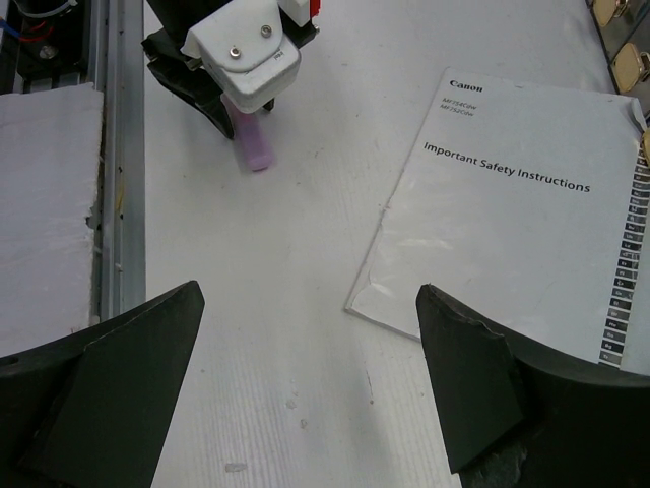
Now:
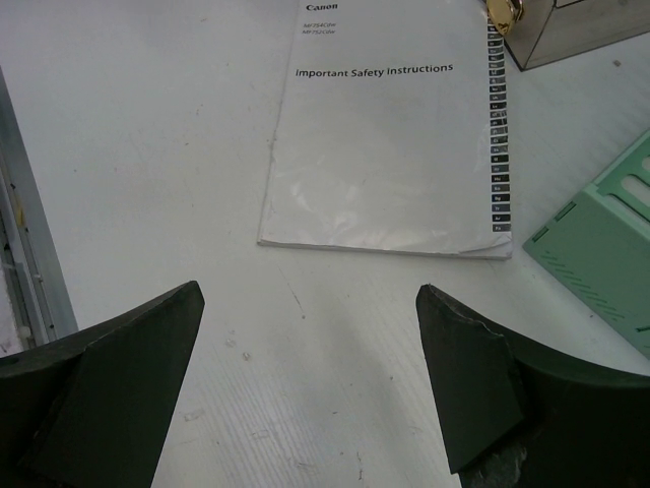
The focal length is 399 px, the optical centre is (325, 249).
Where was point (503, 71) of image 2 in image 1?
[645, 211]
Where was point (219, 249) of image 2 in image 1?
[304, 302]
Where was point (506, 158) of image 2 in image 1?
[627, 305]
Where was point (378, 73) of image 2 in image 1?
[508, 171]
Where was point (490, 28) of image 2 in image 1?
[639, 161]
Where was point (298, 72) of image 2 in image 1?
[426, 145]
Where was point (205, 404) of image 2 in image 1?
[249, 459]
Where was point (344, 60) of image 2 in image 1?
[477, 147]
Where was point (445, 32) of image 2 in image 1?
[589, 150]
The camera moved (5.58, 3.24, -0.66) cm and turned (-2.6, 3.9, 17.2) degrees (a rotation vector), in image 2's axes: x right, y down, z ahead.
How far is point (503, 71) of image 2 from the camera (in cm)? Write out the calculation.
In image 1: (645, 211)
Lens distortion: small
Corrected for the turn = (645, 211) rotated by (2.6, -3.9, -17.2) degrees = (579, 110)
Parallax in x = 579 - 503 = 76 px
Pixels from centre = 579 - 325 = 254 px
Depth = (focal length * move right - pixels from centre * move ahead) / parallax = (399 * 5.58 - 254 * (-0.66)) / 76 = (2226.42 - (-167.64)) / 76 = 2394.06 / 76 = 31.5 cm
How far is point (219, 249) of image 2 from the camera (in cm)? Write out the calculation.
In image 1: (304, 302)
Lens distortion: small
Corrected for the turn = (304, 302) rotated by (2.6, -3.9, -17.2) degrees = (291, 292)
Parallax in x = 291 - 219 = 72 px
Pixels from centre = 291 - 325 = -34 px
Depth = (focal length * move right - pixels from centre * move ahead) / parallax = (399 * 5.58 - (-34) * (-0.66)) / 72 = (2226.42 - 22.44) / 72 = 2203.98 / 72 = 30.6 cm
